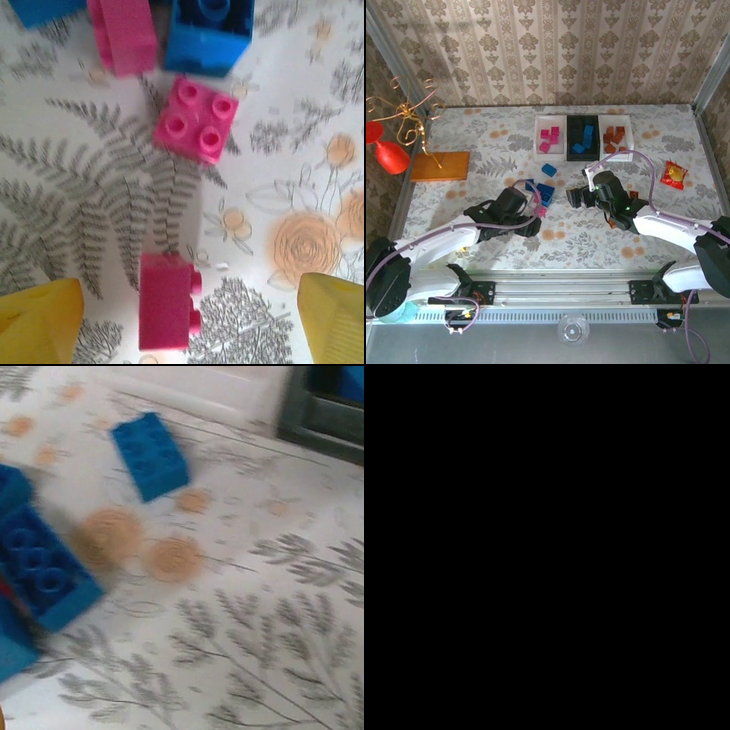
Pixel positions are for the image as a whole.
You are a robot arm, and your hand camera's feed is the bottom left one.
### side-to-side offset of the blue legos located at [20, 553] from fingertips
Give it in meters. A rough figure will do.
Left by 0.10 meters.

### How far away from the viewer does the blue legos located at [20, 553] sit? Give it in meters. A rough figure will do.
0.22 meters.

